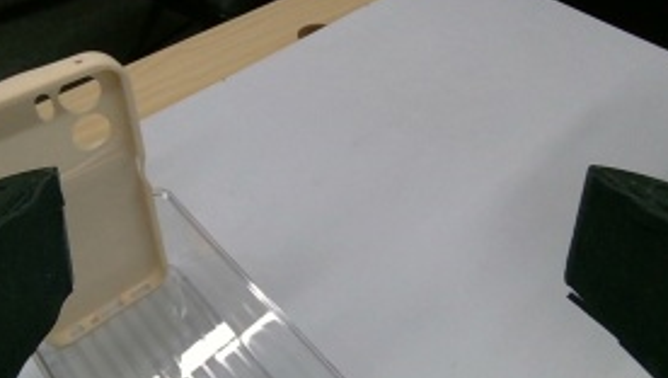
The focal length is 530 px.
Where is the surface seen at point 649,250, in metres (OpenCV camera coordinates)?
(0.046, 0.009, 0.081)

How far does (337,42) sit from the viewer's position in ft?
1.736

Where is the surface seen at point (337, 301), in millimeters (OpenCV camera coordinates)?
(1, 72, 338)

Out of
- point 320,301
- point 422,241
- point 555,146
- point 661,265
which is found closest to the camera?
point 661,265

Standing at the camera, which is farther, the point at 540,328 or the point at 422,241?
the point at 422,241

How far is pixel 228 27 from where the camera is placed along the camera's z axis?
56.3 cm

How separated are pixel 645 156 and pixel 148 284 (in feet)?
1.371

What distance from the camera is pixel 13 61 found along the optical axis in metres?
1.404

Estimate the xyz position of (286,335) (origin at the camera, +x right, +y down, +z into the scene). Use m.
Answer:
(-0.029, 0.088, 0.315)

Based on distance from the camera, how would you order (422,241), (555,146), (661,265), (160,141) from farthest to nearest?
(555,146), (160,141), (422,241), (661,265)

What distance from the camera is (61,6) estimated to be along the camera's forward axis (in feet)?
5.283

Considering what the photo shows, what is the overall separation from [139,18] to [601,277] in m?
1.761

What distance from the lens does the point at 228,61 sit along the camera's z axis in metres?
0.524

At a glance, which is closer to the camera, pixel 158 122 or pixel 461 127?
pixel 158 122

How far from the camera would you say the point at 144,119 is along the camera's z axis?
424 mm

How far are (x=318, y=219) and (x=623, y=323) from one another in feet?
0.980

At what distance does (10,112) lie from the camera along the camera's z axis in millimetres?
192

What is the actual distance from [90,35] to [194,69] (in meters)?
1.234

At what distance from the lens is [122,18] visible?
63.41 inches

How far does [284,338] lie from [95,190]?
141 mm

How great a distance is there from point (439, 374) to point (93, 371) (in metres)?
0.199

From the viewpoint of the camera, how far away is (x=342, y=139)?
0.439 meters

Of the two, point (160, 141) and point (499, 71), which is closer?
point (160, 141)
